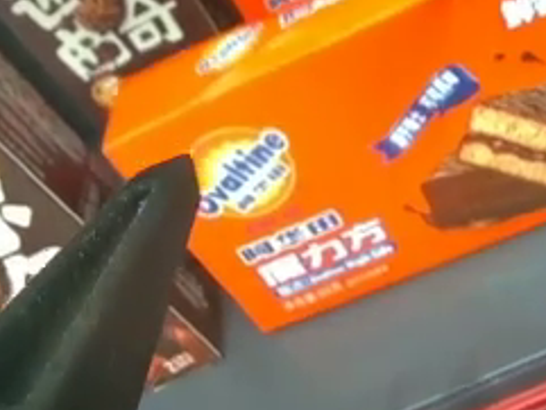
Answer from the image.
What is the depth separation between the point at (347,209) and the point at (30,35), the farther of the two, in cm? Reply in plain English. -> The gap is 15.5 cm.
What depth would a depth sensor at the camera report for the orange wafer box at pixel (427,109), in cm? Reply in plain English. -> Close to 22.8 cm.
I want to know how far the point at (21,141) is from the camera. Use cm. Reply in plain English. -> Estimated at 24.6 cm.
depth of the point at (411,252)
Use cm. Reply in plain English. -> Around 26.6 cm.
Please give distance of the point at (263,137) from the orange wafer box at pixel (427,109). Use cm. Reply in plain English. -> approx 5.1 cm
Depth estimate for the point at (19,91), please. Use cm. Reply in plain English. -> About 25.8 cm from the camera.
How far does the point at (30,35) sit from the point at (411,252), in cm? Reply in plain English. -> The distance is about 24.3 cm.
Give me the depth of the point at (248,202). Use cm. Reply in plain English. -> Roughly 25.0 cm from the viewpoint.
